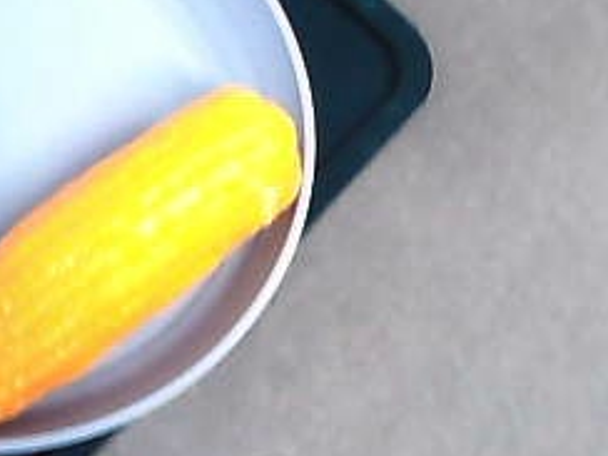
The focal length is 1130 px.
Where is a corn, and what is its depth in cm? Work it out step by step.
Location: (145, 225)
Endpoints: (45, 200), (143, 323)
Apparent size = √((143 - 45)² + (323 - 200)²) = 157 px
Actual size ≈ 4.7 cm
Depth = focal length × actual size / apparent size = 1130 × 4.7 / 157 = 33.8 cm
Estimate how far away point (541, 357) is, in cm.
38.8
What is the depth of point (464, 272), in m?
0.392
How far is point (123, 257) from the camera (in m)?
0.317
